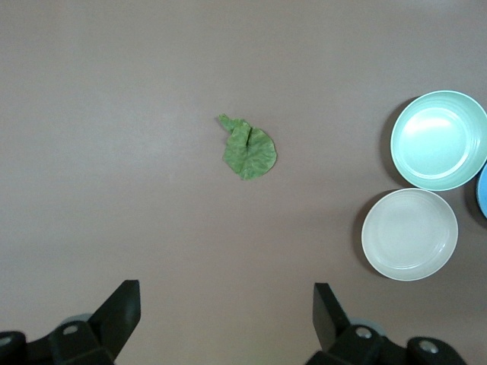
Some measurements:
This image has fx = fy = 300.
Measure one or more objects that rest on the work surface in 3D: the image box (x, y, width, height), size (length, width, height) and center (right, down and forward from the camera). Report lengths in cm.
- green leaf: [219, 114, 58, 66]; [13.1, 10.5, 1.8]; [1.1, -7.1, 60.5] cm

